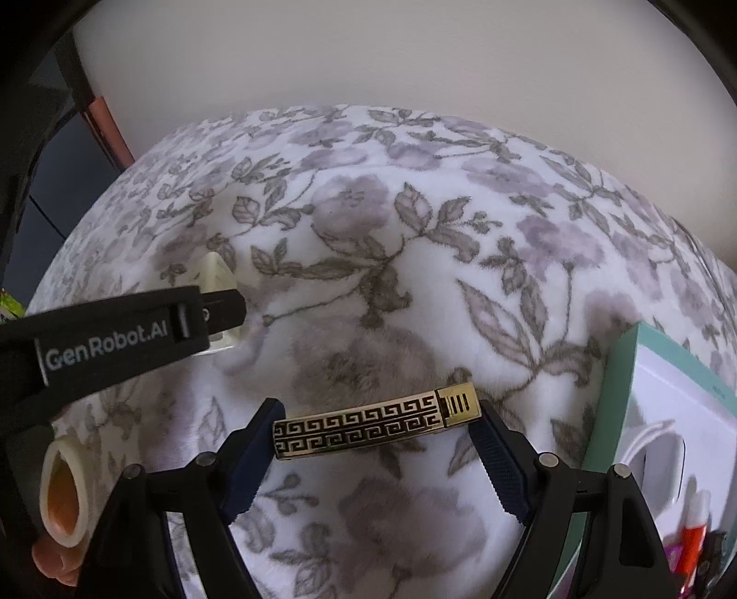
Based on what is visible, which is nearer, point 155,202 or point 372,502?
point 372,502

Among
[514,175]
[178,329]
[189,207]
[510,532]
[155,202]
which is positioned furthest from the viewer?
[155,202]

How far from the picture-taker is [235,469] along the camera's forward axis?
68 mm

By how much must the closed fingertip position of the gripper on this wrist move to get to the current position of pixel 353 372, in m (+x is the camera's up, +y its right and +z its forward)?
(0.013, -0.011, 0.007)

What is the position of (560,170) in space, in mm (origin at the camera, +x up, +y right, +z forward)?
(146, 177, 197)

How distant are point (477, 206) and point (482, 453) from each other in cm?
15.9

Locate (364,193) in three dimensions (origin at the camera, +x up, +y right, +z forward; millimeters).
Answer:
(99, -7, 197)

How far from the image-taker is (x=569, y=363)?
0.12 meters

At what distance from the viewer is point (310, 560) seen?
9.6 cm

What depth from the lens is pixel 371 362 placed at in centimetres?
13.8

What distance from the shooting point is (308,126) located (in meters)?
0.28

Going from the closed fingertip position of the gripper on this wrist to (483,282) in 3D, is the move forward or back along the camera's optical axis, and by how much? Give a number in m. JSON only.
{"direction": "forward", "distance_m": 0.021}

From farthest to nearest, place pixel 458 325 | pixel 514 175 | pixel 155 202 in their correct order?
pixel 155 202 → pixel 514 175 → pixel 458 325

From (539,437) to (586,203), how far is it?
19.7 centimetres

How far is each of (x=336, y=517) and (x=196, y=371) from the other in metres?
0.12

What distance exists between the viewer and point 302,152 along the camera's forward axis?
246mm

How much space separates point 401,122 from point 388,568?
0.37m

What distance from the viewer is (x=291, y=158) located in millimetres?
242

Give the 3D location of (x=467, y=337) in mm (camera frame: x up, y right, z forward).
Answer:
(-6, 47, 137)

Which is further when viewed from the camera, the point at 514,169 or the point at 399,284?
the point at 514,169

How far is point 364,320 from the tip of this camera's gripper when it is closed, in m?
0.04

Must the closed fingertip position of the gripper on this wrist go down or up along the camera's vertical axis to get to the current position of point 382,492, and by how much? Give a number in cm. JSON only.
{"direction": "down", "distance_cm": 3.7}

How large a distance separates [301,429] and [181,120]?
83.8cm

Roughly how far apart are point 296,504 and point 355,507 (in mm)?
28

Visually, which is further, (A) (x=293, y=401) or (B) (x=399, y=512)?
(A) (x=293, y=401)

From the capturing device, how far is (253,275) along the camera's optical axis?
6.82 inches

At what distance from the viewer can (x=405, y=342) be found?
140 mm
